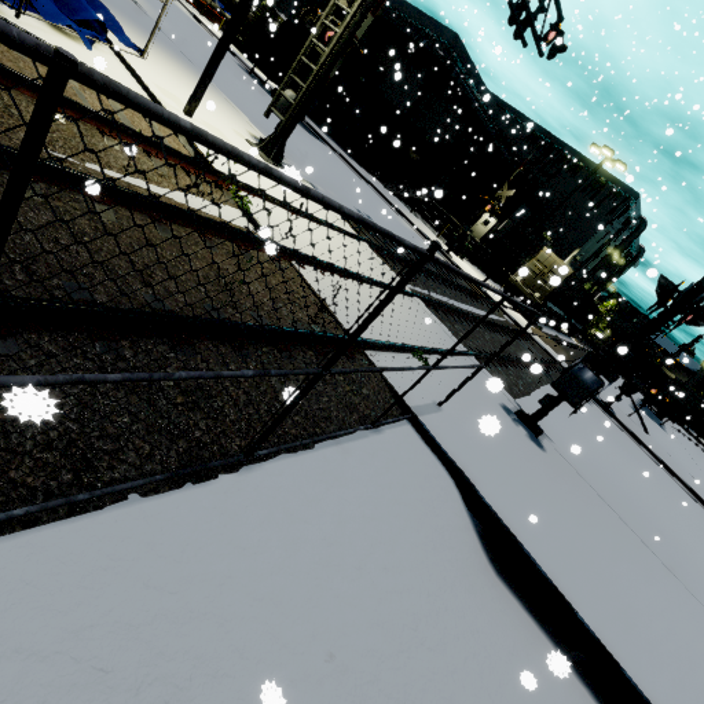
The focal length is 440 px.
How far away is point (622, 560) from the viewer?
7.34 metres

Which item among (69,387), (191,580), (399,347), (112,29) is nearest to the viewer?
(191,580)

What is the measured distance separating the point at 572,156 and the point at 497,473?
59.8 meters

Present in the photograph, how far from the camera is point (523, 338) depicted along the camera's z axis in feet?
73.4

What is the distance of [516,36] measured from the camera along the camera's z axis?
1653 cm

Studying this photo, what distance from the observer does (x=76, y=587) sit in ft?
6.65

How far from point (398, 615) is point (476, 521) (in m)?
2.64

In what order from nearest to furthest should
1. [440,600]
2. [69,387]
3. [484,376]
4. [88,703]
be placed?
[88,703]
[69,387]
[440,600]
[484,376]

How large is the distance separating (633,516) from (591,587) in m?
6.70

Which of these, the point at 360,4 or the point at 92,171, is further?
the point at 360,4

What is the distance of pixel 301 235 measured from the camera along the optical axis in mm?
8907

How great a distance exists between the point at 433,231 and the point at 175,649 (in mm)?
36166

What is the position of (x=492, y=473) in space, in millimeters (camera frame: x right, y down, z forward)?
(1966, 1724, 6370)

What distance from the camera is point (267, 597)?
8.90 ft

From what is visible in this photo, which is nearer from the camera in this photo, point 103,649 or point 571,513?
point 103,649

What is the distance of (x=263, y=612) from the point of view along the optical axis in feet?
8.61

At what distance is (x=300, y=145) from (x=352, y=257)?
14.8m

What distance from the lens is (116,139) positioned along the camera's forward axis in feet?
20.1

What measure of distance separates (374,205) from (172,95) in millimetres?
14862

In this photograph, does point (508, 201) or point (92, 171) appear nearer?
point (92, 171)

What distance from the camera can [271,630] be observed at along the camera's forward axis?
102 inches

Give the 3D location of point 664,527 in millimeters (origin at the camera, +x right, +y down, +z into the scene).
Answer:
(8484, 4801, 12664)

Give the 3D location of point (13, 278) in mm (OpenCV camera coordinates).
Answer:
(-2448, -530, 2999)
